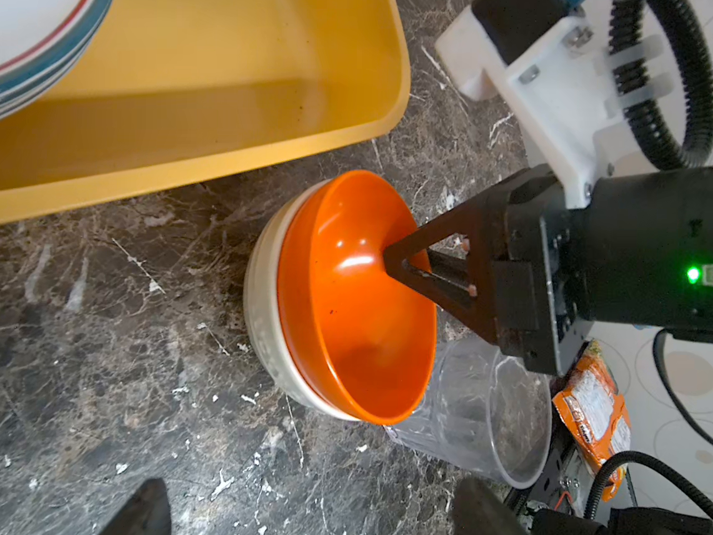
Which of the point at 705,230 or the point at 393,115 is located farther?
the point at 393,115

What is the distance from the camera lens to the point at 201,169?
0.148 metres

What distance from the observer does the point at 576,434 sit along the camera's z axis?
0.506m

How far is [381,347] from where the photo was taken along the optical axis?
24.6 centimetres

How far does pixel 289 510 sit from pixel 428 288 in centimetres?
14.5

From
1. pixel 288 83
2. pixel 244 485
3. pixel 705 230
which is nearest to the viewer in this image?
pixel 705 230

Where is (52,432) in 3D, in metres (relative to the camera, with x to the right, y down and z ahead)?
(-0.127, 0.064, 0.163)

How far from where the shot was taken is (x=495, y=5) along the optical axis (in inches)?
6.80

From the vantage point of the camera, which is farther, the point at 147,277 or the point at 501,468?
the point at 501,468

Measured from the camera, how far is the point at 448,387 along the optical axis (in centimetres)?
26.7

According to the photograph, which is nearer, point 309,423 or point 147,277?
point 147,277

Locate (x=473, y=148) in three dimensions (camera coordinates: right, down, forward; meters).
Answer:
(0.121, -0.117, 0.459)

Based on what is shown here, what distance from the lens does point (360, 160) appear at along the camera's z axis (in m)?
0.324

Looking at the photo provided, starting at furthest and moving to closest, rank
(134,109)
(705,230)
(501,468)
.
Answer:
(501,468), (134,109), (705,230)

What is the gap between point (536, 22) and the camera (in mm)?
167

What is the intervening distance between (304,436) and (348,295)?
0.085 m

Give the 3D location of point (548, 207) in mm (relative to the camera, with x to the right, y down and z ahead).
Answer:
(69, -20, 161)

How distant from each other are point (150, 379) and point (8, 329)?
0.062 metres

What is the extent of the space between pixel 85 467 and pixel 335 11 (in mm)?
276

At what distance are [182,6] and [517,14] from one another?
175 millimetres

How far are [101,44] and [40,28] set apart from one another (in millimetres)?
58

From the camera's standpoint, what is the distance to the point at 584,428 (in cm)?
50.5

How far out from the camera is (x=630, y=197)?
0.169m
